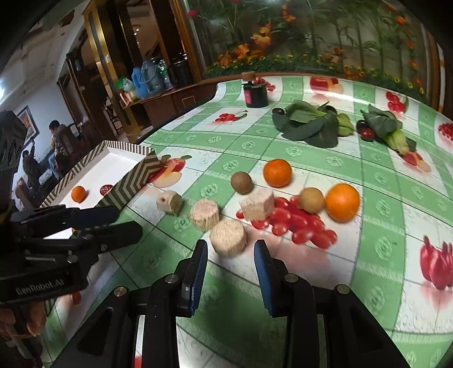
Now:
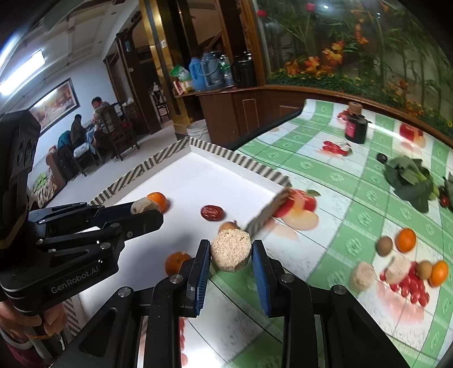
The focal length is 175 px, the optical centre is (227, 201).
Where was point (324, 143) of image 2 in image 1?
[219, 116]
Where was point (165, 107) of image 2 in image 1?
[119, 119]
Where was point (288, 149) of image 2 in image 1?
[183, 129]
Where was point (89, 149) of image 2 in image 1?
[52, 174]
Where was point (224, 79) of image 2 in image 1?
[164, 83]
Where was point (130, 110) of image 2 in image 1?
[87, 129]
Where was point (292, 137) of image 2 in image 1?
[192, 119]
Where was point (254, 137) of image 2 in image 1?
[160, 128]
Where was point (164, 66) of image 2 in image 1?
[110, 81]
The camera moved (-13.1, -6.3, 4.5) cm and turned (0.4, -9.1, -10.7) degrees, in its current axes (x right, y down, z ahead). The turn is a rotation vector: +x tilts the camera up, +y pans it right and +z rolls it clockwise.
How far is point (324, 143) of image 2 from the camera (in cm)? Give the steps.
In image 1: (219, 116)
Lens distortion: too large to triangulate
Estimated depth ≈ 32.0 cm
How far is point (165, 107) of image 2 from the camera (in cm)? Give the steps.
In image 1: (119, 119)
Lens distortion: too large to triangulate
Estimated depth ≈ 356.8 cm
